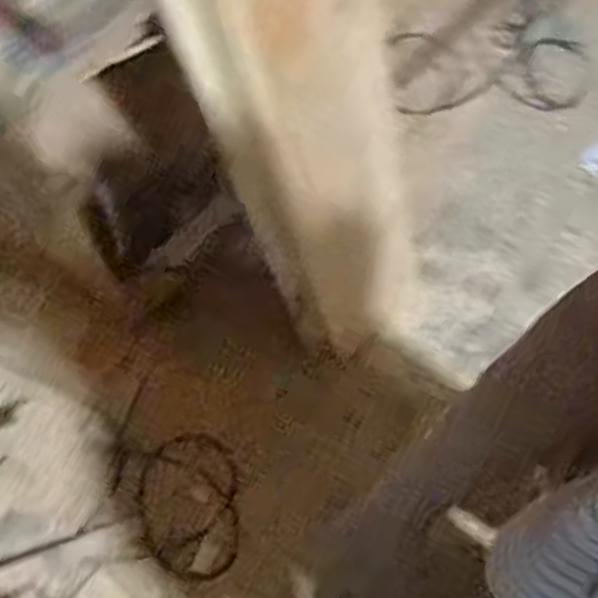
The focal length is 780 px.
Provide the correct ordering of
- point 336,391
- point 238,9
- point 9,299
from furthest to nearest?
point 336,391, point 9,299, point 238,9

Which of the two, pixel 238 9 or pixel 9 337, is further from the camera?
pixel 9 337

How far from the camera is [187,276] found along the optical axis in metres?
1.486

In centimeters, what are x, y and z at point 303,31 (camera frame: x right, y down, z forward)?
(0.3, -33.9, 105.0)

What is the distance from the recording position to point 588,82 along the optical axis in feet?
5.896

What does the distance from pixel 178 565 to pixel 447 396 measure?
621 mm

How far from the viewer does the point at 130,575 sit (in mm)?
1350

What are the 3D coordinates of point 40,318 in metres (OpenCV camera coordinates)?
(-0.462, 0.038, 1.385)

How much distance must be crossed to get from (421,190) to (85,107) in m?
0.684

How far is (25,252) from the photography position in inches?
53.00

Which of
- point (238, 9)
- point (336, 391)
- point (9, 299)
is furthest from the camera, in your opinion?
point (336, 391)

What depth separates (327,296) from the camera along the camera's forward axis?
1468 mm

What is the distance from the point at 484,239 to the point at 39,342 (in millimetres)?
914

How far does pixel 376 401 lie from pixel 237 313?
33.2 cm

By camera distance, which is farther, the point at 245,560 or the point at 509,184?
the point at 509,184

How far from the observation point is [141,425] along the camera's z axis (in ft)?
4.857

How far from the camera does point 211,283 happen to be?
1502 mm

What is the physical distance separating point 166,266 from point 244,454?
39.9 cm

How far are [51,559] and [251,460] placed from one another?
0.423 meters

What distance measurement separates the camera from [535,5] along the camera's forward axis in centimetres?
195.5

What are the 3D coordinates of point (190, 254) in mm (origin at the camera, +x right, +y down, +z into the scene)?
(-206, -78, 1479)

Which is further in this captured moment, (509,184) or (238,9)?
(509,184)

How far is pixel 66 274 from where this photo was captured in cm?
139.5
